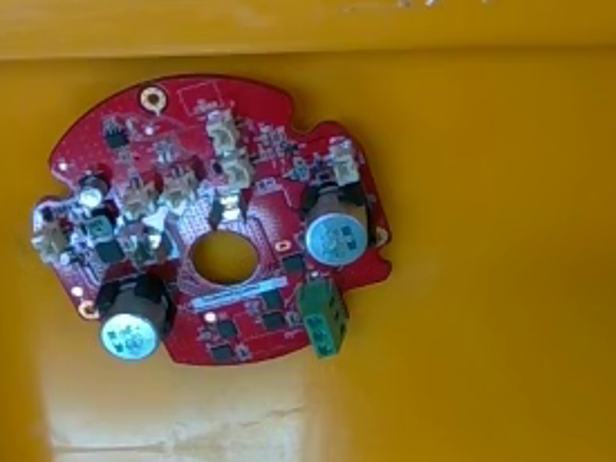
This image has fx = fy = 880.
1. Before I do anything, I need to know how wide the board is. (in m)
0.096 m
